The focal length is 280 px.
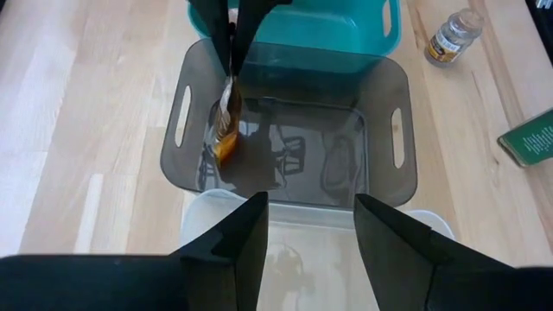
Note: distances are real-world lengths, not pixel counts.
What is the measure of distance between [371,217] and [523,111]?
1.279ft

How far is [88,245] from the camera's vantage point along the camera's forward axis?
10.15 inches

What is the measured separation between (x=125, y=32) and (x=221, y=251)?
382mm

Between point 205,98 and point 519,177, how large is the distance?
362 millimetres

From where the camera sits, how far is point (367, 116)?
0.316m

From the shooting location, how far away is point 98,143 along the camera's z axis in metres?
0.293

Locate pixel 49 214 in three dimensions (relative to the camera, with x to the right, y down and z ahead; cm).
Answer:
(-22.0, 5.4, 26.5)

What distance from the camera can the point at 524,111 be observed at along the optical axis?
34.8cm

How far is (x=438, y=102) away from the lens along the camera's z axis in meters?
0.344

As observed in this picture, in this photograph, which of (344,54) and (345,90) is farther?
(345,90)

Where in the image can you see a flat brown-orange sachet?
(226, 121)

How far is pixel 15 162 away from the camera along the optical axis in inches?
11.01

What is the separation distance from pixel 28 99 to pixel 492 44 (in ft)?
1.930

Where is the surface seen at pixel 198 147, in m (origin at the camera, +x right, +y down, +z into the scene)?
(-0.083, -0.012, 0.286)

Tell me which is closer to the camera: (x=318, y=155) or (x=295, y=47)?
(x=295, y=47)

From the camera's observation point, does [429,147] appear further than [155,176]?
Yes

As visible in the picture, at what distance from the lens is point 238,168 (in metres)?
0.295

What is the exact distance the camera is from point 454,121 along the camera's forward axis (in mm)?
335
